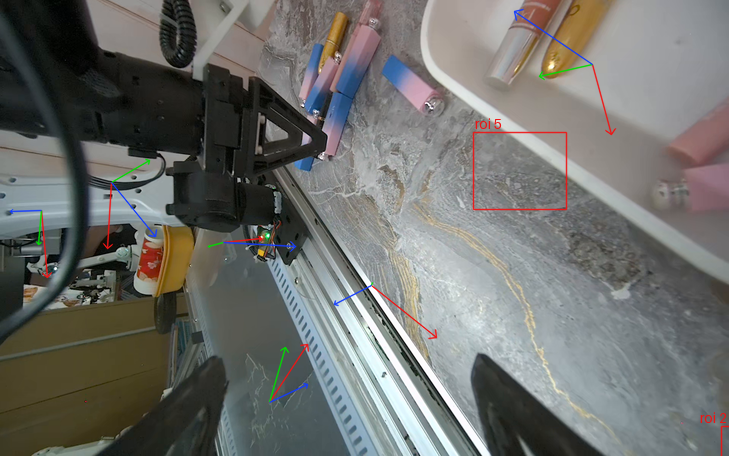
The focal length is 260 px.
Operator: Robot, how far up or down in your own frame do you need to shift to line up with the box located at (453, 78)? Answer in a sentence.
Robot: You need 3.7 inches up.
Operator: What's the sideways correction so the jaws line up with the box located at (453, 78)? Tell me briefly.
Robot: For the box located at (453, 78): 2.6 inches right.
